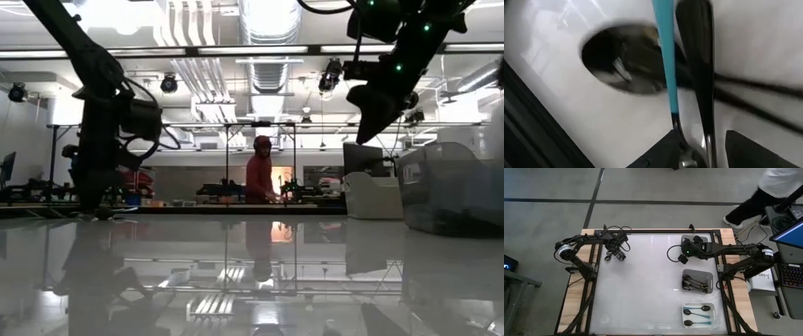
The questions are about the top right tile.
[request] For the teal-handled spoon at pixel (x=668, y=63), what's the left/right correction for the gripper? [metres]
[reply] Roughly 0.018 metres to the left for the teal-handled spoon at pixel (x=668, y=63).
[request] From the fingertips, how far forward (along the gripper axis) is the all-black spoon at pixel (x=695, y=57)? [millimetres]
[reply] Looks like 5 millimetres.
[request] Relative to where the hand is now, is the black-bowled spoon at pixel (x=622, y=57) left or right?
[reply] That's left.
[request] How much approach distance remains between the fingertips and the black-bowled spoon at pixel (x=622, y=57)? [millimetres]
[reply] The black-bowled spoon at pixel (x=622, y=57): 19 millimetres.
